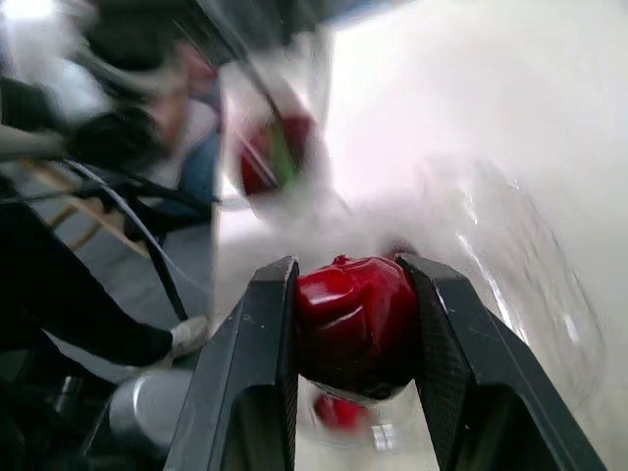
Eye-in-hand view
Query: Work out whether the spot at pixel <125, 432> or the spot at pixel <378, 277> is the more distant one.
Result: spot at pixel <125, 432>
Query: Tell me the distance between the camera and the spot at pixel <268, 334>. I need it in centimetres. Digits only.
Result: 6.5
Query: What distance separates the dark red cherry seen at <353, 323> from the camera? I need it in centimetres. Digits only.
Result: 7.5
Query: So how far away from us is the spot at pixel <420, 303> in this picture? I need it in centimetres. Digits only.
Result: 7.9
